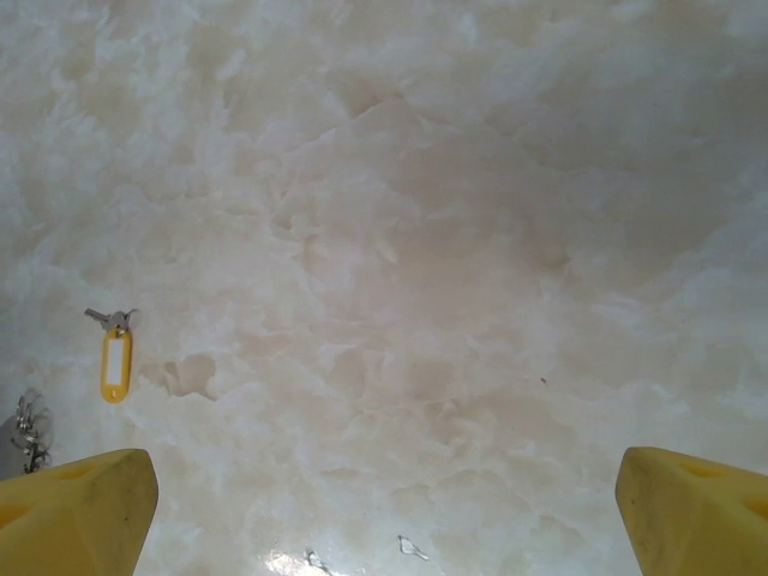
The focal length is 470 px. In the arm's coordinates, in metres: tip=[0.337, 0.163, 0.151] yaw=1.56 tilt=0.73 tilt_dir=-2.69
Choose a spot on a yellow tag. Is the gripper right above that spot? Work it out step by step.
Yellow tag: at (114, 363)
Where the gripper would land: (495, 418)
Gap right in the image ≈ -0.243 m
Gap up in the image ≈ 0.030 m
Image right, in the arm's axes = (cos(yaw), sin(yaw)) = (cos(1.56), sin(1.56)) = (0.011, 1.000)
Image up, in the arm's axes = (-sin(yaw), cos(yaw)) = (-1.000, 0.011)
Move = gap right × image right + gap up × image up = -0.243 × (0.011, 1.000) + 0.030 × (-1.000, 0.011) = (-0.033, -0.243) m
Target = tip + move = (0.337, 0.163) + (-0.033, -0.243) = (0.304, -0.080) m
Distance to move = √((-0.033)² + (-0.243)²) = 0.245 m
Lined up (within 0.02 m)? 0.245 ≥ 0.02, so no
